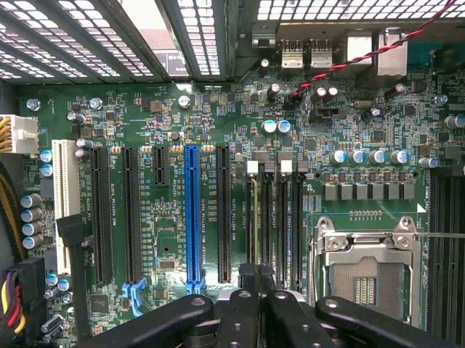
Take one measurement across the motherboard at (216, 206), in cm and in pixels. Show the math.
Actual size ≈ 26.8 cm
Edges: (41, 216), (431, 196)
Size in the image = sqrt((431 - 41)^2 + (216 - 196)^2) = 391 px
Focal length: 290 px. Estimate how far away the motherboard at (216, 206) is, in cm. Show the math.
Depth = focal length * actual size / size in the image = 290 * 26.8 / 391 = 19.9 cm
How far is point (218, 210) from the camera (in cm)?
19.2
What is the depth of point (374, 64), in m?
0.165
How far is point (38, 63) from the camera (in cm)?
15.3
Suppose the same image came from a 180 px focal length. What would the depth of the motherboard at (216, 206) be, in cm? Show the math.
Depth = focal length * actual size / size in the image = 180 * 26.8 / 391 = 12.3 cm
